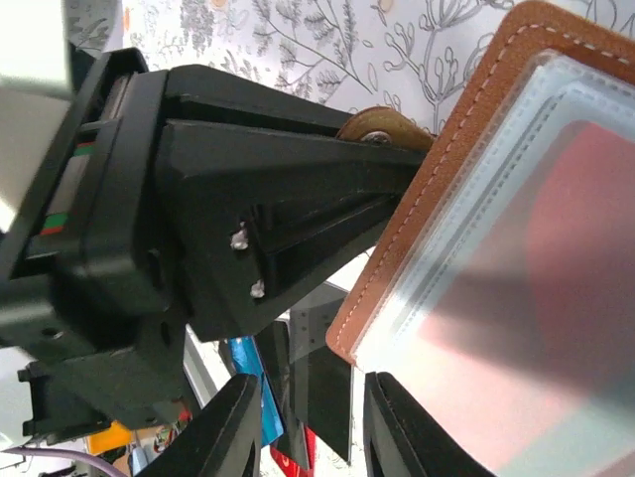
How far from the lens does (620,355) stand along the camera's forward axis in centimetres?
7.9

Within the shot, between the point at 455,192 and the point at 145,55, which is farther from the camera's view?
the point at 145,55

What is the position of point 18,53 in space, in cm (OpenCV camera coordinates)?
(-4.3, -2.6, 6.0)

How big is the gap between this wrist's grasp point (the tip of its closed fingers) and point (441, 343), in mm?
32

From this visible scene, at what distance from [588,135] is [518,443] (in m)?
0.071

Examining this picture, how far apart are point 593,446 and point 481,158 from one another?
6.3 centimetres

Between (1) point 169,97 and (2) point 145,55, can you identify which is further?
(2) point 145,55

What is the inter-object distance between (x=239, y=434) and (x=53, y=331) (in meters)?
0.039

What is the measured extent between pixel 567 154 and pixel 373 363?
0.074 m

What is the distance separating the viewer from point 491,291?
0.295 feet

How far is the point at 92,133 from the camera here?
0.327ft

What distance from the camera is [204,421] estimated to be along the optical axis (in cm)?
6.8

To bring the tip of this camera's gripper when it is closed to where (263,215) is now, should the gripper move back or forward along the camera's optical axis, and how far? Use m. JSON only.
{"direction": "forward", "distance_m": 0.043}

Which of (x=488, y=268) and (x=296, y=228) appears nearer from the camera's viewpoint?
(x=488, y=268)

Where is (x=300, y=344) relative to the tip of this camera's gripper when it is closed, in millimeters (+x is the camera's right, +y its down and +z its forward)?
(-10, 23, 137)

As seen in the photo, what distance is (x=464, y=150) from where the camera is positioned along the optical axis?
0.288ft

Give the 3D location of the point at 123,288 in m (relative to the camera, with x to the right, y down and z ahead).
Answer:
(-0.036, 0.009, 0.078)

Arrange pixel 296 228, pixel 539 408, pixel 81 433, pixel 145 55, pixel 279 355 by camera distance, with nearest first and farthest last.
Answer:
1. pixel 539 408
2. pixel 296 228
3. pixel 279 355
4. pixel 81 433
5. pixel 145 55

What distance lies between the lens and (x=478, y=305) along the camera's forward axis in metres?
0.093

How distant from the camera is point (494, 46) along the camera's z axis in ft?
0.261

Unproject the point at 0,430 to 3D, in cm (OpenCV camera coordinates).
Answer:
(-26.8, 16.2, 34.9)

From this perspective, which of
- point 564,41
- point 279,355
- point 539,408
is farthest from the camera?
point 279,355

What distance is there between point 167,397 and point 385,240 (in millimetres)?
67

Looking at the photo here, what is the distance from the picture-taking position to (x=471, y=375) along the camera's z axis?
0.100m

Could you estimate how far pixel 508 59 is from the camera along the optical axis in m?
0.078

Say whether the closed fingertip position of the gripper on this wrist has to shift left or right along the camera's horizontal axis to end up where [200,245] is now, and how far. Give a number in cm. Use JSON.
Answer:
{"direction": "left", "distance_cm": 2.7}

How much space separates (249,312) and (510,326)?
69 millimetres
